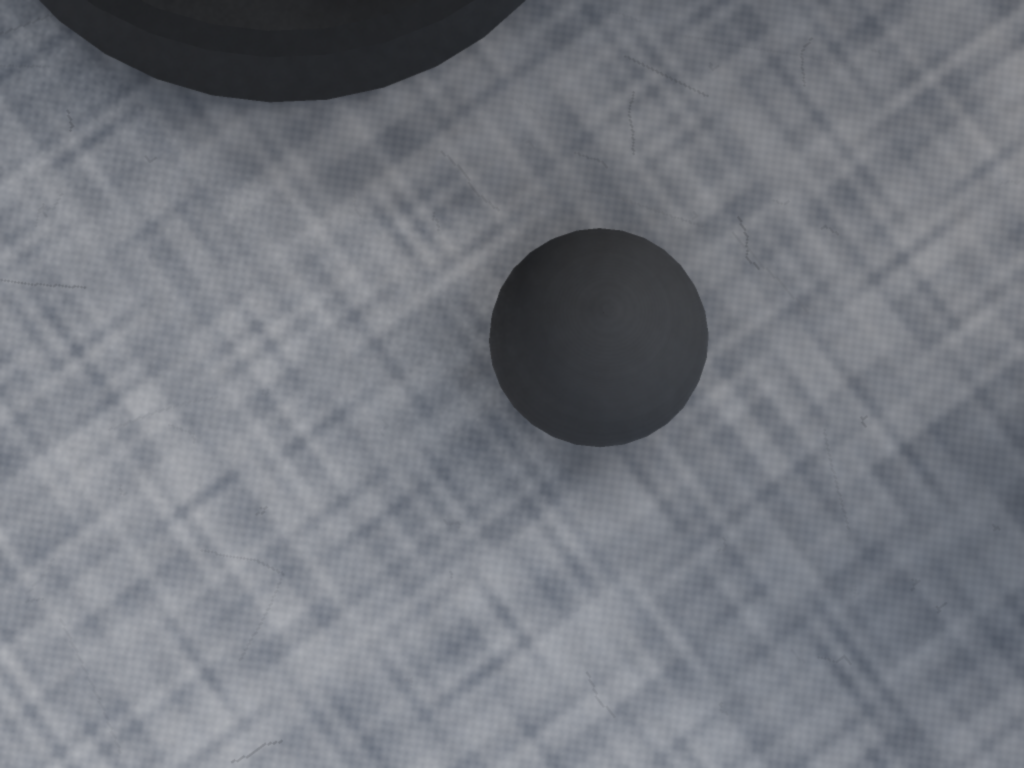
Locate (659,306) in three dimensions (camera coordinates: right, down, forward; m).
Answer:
(0.028, -0.015, 0.590)

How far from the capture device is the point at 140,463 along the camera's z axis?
2.026ft

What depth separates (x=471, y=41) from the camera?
0.64 meters

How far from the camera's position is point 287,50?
0.61 meters

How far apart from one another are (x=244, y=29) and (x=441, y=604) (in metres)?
0.12

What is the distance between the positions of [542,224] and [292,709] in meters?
0.11

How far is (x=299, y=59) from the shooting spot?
1.999 feet

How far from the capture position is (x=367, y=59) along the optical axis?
0.62m

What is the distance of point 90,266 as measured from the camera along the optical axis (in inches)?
24.67

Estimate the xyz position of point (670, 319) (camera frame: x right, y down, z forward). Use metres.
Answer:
(0.030, -0.012, 0.591)

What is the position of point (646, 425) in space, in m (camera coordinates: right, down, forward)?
(0.026, 0.008, 0.598)

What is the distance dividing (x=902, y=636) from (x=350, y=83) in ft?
0.52

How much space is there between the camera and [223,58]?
0.61m

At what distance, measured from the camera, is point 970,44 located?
649 millimetres

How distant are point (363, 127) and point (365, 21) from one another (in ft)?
0.12

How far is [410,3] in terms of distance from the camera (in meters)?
0.61

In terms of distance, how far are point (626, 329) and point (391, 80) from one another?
83 mm

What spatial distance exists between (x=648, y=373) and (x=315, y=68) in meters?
0.09
